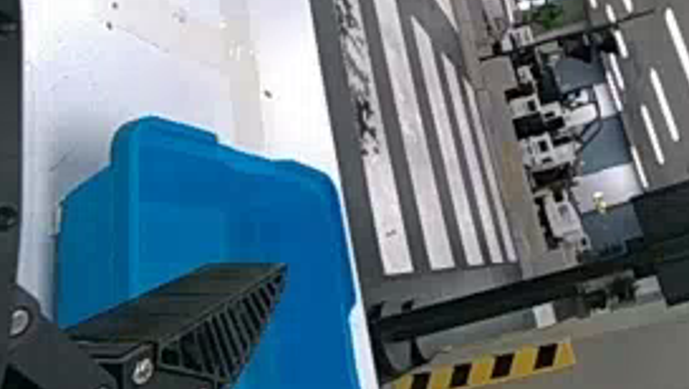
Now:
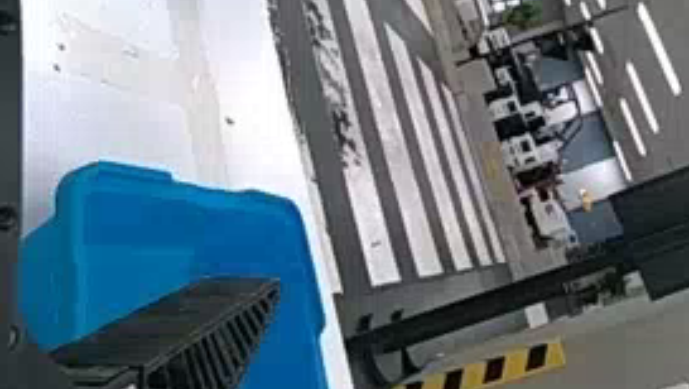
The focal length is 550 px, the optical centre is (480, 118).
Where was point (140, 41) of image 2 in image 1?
[188, 7]
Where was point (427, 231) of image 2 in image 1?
[441, 224]
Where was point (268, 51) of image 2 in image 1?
[306, 31]
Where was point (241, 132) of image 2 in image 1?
[278, 108]
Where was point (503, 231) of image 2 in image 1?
[515, 229]
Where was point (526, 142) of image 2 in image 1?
[544, 142]
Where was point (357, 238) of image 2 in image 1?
[372, 226]
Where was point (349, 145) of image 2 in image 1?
[370, 133]
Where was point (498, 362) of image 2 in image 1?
[507, 358]
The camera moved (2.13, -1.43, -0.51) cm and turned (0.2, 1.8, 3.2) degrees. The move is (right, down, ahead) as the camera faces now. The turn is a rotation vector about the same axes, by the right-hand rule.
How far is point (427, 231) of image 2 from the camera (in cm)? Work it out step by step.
Same point in image 1: (441, 224)
Lens distortion: small
Corrected for the turn = (441, 224) rotated by (-0.2, -1.8, -3.2) degrees = (430, 229)
Parallax in x = 430 - 427 = 3 px, too small to triangulate
Depth: about 388.3 cm
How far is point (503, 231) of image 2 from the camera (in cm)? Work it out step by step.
Same point in image 1: (515, 229)
Lens distortion: small
Corrected for the turn = (515, 229) rotated by (-0.2, -1.8, -3.2) degrees = (504, 229)
Parallax in y = 229 - 231 = -2 px, too small to triangulate
Depth: about 726.2 cm
